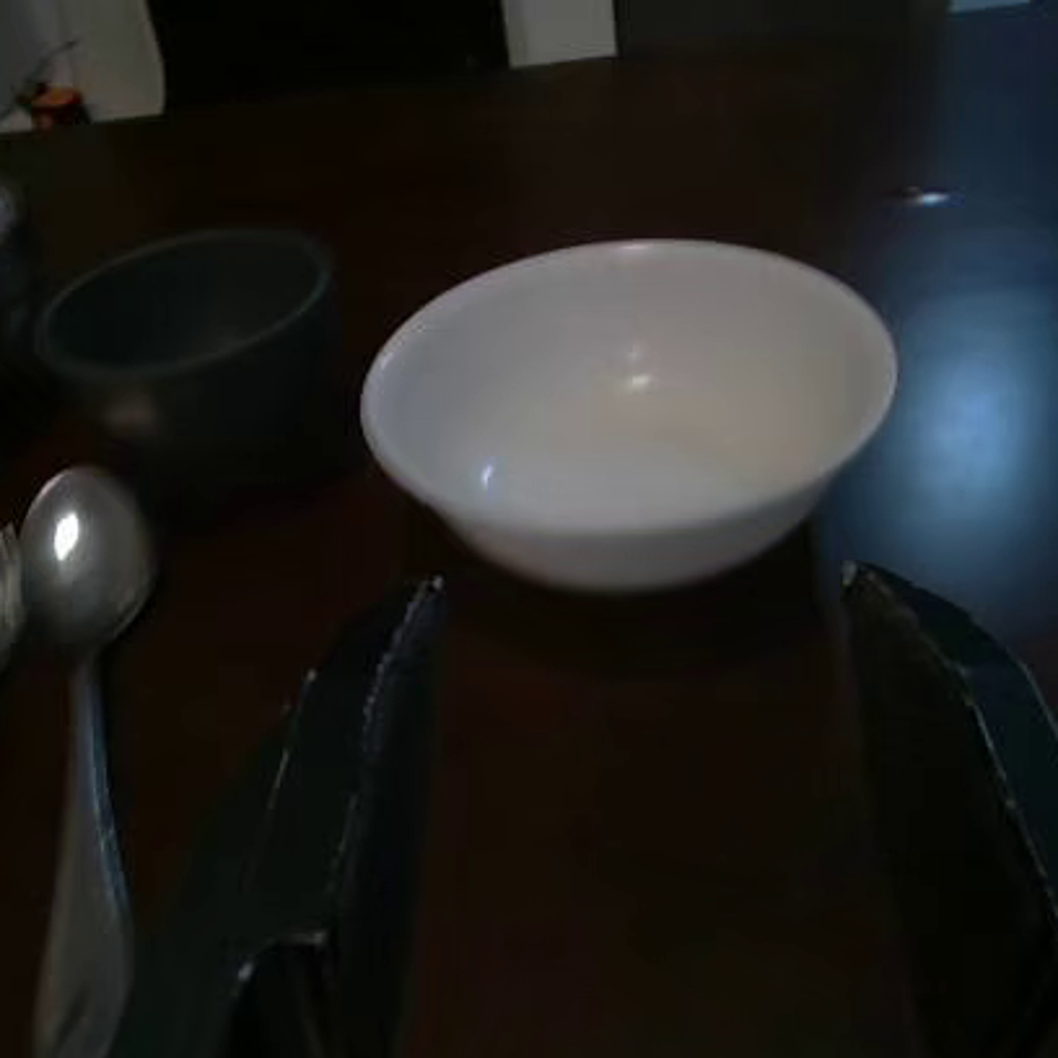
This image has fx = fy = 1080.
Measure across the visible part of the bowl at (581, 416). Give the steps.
Actual size ≈ 14.0 cm
Edges: (361, 416), (882, 416)
Apparent size = 882 − 361 = 521 px
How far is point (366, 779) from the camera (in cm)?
7.6
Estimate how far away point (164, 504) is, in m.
0.37
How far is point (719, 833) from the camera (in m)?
0.25
